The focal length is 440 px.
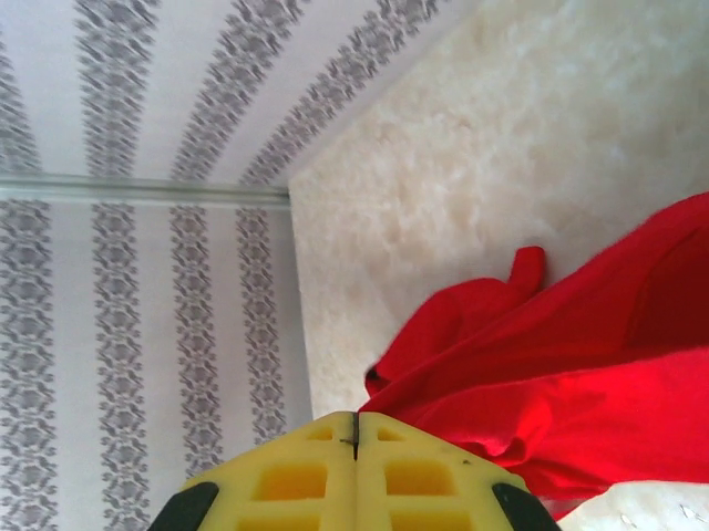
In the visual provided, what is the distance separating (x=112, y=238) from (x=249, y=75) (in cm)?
45.3

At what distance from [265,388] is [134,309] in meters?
0.299

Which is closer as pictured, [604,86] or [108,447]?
[604,86]

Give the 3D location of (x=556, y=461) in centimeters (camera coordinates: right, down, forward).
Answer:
(16.3, 15.5, 34.8)

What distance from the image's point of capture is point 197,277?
2.869ft

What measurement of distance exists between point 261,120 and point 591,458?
23.47 inches

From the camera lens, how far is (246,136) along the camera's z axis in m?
0.711

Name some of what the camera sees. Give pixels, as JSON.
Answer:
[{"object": "t-shirt", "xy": [577, 376]}]

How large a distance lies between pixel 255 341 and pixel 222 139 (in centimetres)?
41.2

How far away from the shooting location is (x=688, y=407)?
11.18 inches

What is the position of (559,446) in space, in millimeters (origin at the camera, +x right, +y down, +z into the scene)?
(160, 137, 337)

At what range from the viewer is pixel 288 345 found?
94.1 centimetres

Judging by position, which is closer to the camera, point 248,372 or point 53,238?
point 53,238

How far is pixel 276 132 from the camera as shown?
27.77 inches

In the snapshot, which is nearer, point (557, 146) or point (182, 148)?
point (557, 146)

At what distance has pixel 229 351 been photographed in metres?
0.880

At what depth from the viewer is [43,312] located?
73.5 centimetres

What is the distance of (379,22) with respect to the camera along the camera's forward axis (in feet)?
1.564
